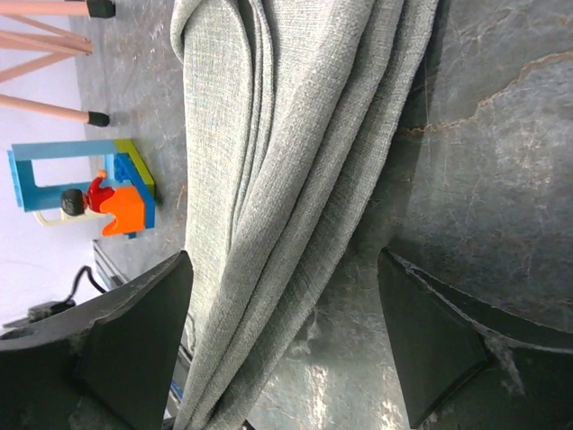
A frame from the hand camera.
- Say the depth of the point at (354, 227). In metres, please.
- around 0.151 metres
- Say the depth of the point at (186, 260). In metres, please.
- around 0.140 metres
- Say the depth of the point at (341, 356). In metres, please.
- around 0.186 metres
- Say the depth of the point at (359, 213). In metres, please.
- around 0.148 metres
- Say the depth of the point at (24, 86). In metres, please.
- around 0.712 metres
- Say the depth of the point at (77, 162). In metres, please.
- around 0.785 metres
